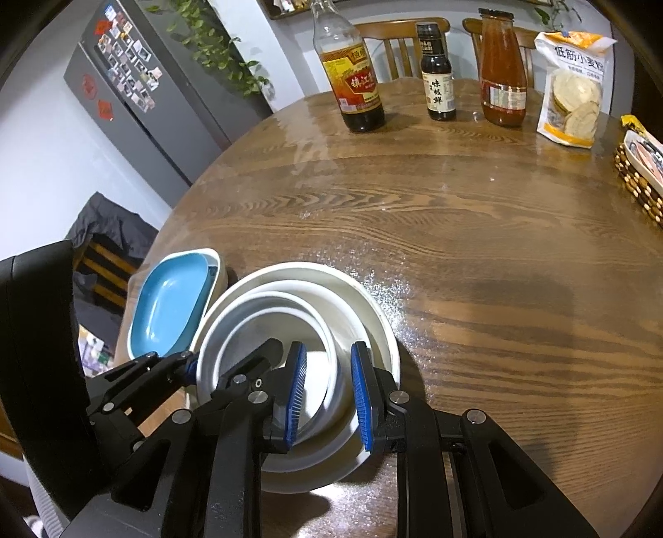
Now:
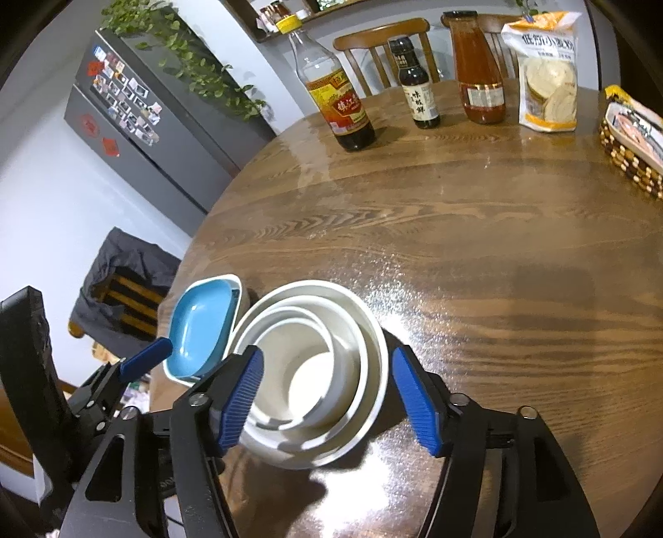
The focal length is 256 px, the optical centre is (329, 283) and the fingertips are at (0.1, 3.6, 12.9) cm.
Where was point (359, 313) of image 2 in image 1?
[362, 307]
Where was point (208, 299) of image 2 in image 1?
[182, 274]
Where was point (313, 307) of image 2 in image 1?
[306, 295]
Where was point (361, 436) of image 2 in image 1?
[366, 455]
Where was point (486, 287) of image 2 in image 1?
[502, 293]
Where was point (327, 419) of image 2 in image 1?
[325, 428]
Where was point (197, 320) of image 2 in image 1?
[168, 298]
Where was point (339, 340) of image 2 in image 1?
[336, 338]
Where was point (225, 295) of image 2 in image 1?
[201, 271]
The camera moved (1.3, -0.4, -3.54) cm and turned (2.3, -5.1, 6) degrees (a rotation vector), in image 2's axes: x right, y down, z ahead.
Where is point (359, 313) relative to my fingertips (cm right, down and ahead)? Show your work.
Match in image 1: (362, 307)
Lens distortion: small
With the camera's turn undone = (362, 307) rotated by (-2.3, 5.1, -6) degrees = (389, 313)
Disparity in x = 389 - 359 = 30 px
Pixels from centre = 389 - 329 = 60 px
Depth = (focal length × move right - pixels from centre × move ahead) / disparity = (256 × 1.3 - 60 × (-3.54)) / 30 = (332.8 - (-212.4)) / 30 = 545.2 / 30 = 18.2 cm
Right of the camera = (x - centre x) × depth / focal length = (359 - 329) × 18.2 / 256 = 2.1 cm
Down from the camera = (y - centre y) × depth / focal length = (313 - 283) × 18.2 / 256 = 2.1 cm
Offset = (right, down, depth) - fingertips = (2.1, 2.1, 18.2) - (0.1, 3.6, 12.9) = (2.0, -1.5, 5.3) cm
Would the fingertips close on that exact spot? no
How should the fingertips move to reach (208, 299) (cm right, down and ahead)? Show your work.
Match in image 1: (182, 274)
Lens distortion: too large to triangulate
Estimated depth ≈ 32.2 cm
Right of the camera ≈ -16.5 cm
Down from the camera ≈ 2.2 cm
Offset = (right, down, depth) - fingertips = (-16.5, 2.2, 32.2) - (0.1, 3.6, 12.9) = (-16.6, -1.4, 19.3) cm
Would the fingertips close on that exact spot? no
